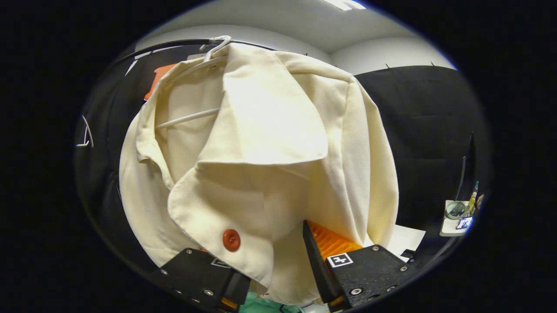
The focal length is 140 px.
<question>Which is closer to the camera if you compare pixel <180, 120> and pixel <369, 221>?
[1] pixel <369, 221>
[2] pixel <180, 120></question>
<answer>[1] pixel <369, 221></answer>
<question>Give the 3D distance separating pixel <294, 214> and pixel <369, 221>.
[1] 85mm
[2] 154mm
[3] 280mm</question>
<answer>[1] 85mm</answer>
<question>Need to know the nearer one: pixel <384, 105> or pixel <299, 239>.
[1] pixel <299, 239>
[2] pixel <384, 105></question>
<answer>[1] pixel <299, 239></answer>
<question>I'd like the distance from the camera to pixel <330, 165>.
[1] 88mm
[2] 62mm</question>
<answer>[1] 88mm</answer>
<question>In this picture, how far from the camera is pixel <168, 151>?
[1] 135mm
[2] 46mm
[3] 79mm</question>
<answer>[1] 135mm</answer>
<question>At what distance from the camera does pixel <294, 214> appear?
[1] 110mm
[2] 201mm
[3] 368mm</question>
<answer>[1] 110mm</answer>
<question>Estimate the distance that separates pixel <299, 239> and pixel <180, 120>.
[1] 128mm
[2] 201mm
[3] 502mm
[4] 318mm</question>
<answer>[2] 201mm</answer>
